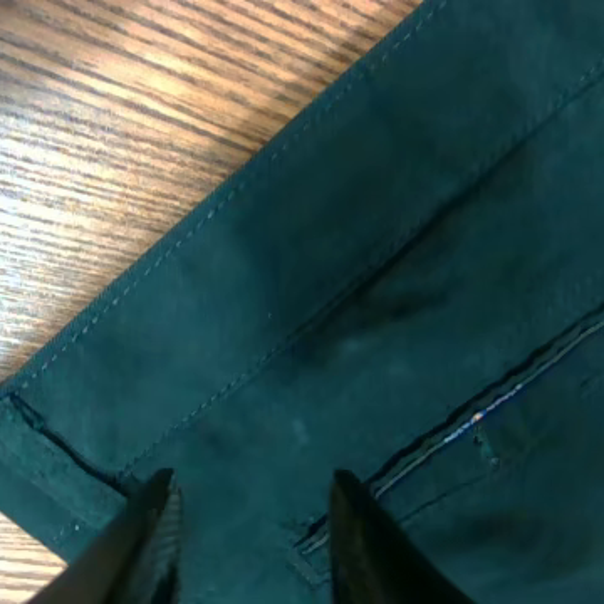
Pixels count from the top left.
Input: Gripper needs to face the cloth at (462, 309). What's the shift across and up/down?
Output: It needs 5.4 cm to the right and 0.8 cm up.
